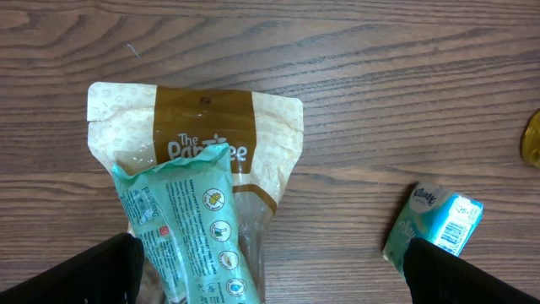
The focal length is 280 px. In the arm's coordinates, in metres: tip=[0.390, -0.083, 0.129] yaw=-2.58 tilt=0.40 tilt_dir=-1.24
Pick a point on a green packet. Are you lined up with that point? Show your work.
Green packet: pixel (177, 199)
Going straight down, the gripper lands at: (255, 189)
Offset right in the image ≈ -0.046 m
Offset up in the image ≈ 0.002 m
Image right, in the arm's axes = (cos(yaw), sin(yaw)) = (cos(-2.58), sin(-2.58)) = (-0.846, -0.533)
Image up, in the arm's axes = (-sin(yaw), cos(yaw)) = (0.533, -0.846)
Move = offset right * image right + offset up * image up = -0.046 * (-0.846, -0.533) + 0.002 * (0.533, -0.846) = (0.040, 0.023) m
Target = tip + move = (0.390, -0.083) + (0.040, 0.023) = (0.430, -0.060) m
Length of the move = sqrt(0.040^2 + 0.023^2) = 0.046 m
Lined up (within 0.02 m)? 0.046 >= 0.02, so no
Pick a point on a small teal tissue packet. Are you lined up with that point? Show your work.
Small teal tissue packet: pixel (440, 218)
Going straight down, the gripper lands at: (255, 189)
Offset right in the image ≈ 0.131 m
Offset up in the image ≈ -0.019 m
Image right, in the arm's axes = (cos(yaw), sin(yaw)) = (cos(-2.58), sin(-2.58)) = (-0.846, -0.533)
Image up, in the arm's axes = (-sin(yaw), cos(yaw)) = (0.533, -0.846)
Move = offset right * image right + offset up * image up = 0.131 * (-0.846, -0.533) + (-0.019) * (0.533, -0.846) = (-0.121, -0.054) m
Target = tip + move = (0.390, -0.083) + (-0.121, -0.054) = (0.269, -0.137) m
Length of the move = sqrt((-0.121)^2 + (-0.054)^2) = 0.133 m
Lined up (within 0.02 m)? 0.133 >= 0.02, so no
